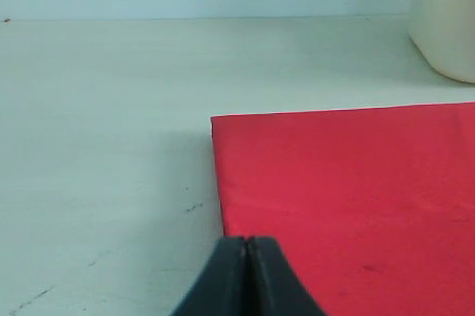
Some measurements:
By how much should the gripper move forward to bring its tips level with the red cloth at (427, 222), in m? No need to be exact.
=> 0.20
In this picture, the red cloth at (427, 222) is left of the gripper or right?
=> right
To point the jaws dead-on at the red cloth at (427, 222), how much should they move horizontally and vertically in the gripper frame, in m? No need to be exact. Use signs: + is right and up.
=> 0.12, -0.10
